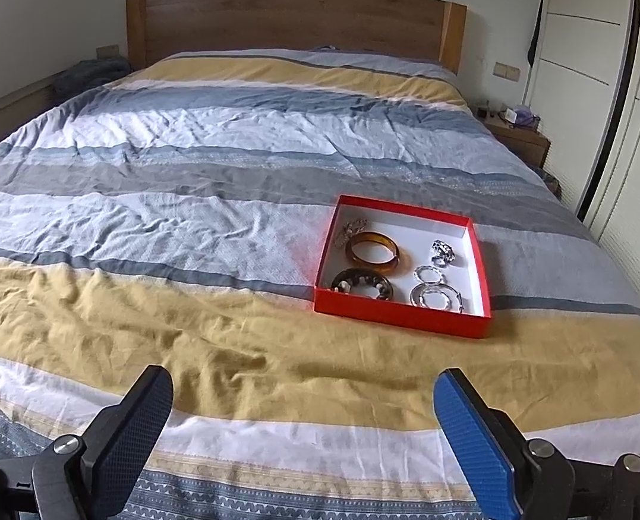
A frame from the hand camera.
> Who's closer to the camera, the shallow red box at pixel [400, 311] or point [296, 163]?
The shallow red box at pixel [400, 311].
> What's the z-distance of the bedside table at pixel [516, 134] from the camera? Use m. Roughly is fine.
1.61 meters.
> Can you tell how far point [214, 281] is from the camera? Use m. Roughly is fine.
0.44 meters.
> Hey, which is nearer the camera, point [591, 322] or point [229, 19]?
Point [591, 322].
